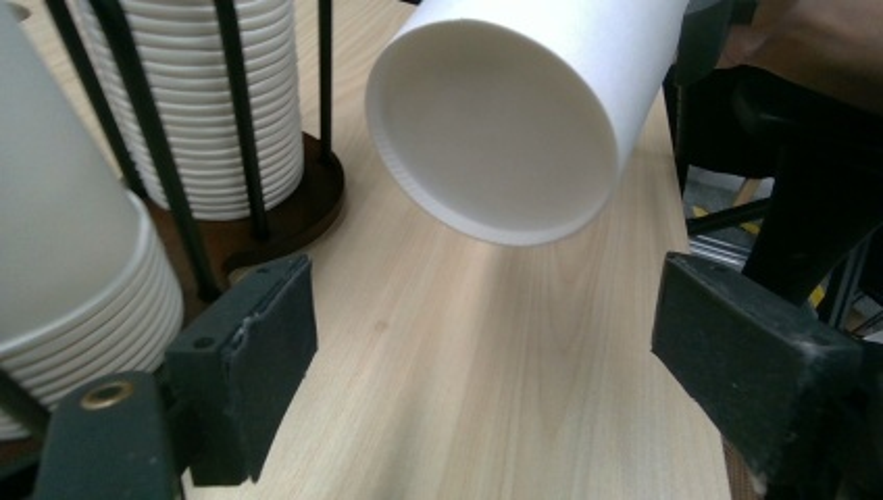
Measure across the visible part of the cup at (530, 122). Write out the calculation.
Actual size ≈ 5.7 cm
Endpoints: (369, 122), (642, 122)
Size in the image = 642 − 369 = 273 px
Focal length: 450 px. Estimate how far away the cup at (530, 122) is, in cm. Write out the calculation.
Depth = focal length × actual size ÷ size in the image = 450 × 5.7 ÷ 273 = 9.4 cm
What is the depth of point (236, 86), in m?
0.15
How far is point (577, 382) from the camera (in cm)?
19.6
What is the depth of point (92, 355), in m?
0.13
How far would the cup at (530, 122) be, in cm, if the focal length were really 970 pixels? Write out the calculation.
Depth = focal length × actual size ÷ size in the image = 970 × 5.7 ÷ 273 = 20.3 cm
